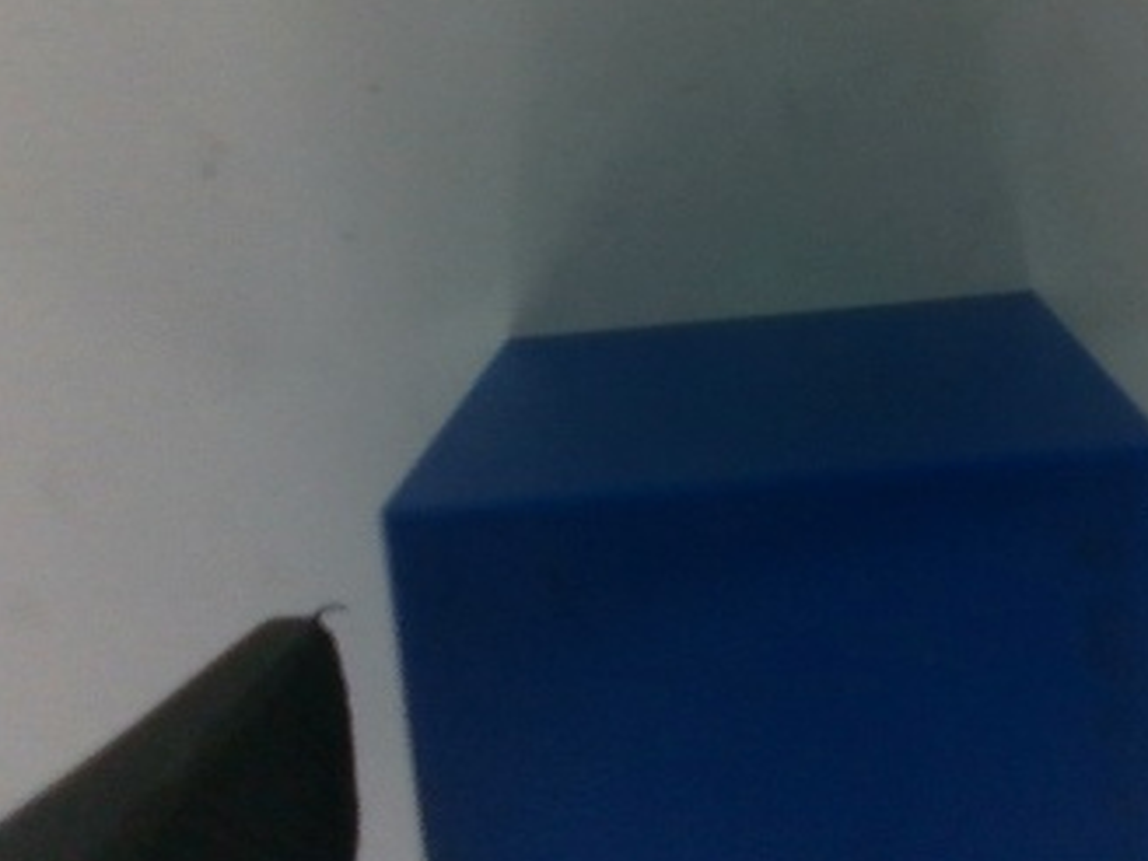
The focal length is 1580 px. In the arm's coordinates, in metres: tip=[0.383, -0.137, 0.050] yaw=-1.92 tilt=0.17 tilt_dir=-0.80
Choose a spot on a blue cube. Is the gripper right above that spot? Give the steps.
Blue cube: at (785, 631)
Where the gripper would land: (828, 728)
Gap right in the image ≈ -0.004 m
Gap up in the image ≈ 0.013 m
Image right, in the arm's axes = (cos(yaw), sin(yaw)) = (cos(-1.92), sin(-1.92)) = (-0.342, -0.940)
Image up, in the arm's axes = (-sin(yaw), cos(yaw)) = (0.940, -0.342)
Move = gap right × image right + gap up × image up = -0.004 × (-0.342, -0.940) + 0.013 × (0.940, -0.342) = (0.014, -0.001) m
Goal = tip + move = (0.383, -0.137) + (0.014, -0.001) = (0.397, -0.138) m
Length of the move = √(0.014² + (-0.001)²) = 0.014 m
Lined up (within 0.02 m)? 0.014 < 0.02, so yes
